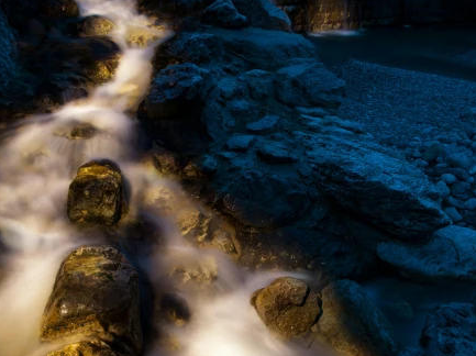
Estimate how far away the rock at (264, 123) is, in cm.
469.5
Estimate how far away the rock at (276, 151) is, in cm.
428.1
